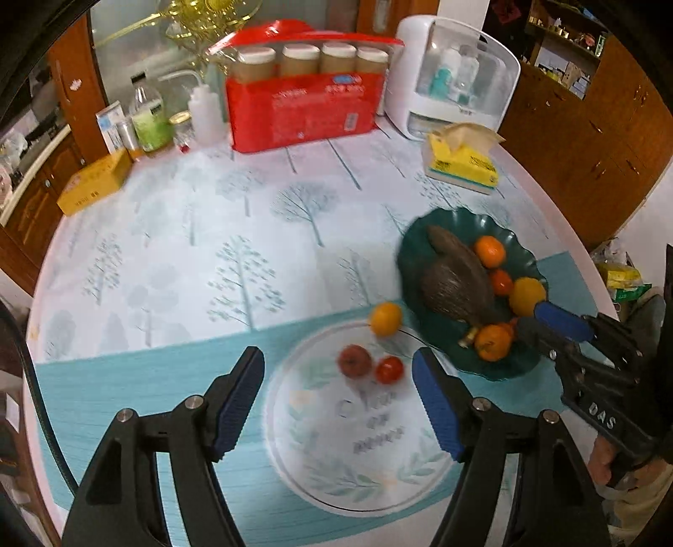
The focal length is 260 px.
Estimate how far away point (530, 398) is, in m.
0.230
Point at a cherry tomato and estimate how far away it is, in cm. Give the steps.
Pixel: (389, 371)
Endpoints: (374, 370), (404, 370)
Apparent size = 404 - 374 = 30 px
True size ≈ 2.7 cm
Depth = focal length × true size / apparent size = 260 × 2.7 / 30 = 23.4 cm
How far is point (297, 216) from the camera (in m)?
0.332
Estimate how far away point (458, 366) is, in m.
0.223
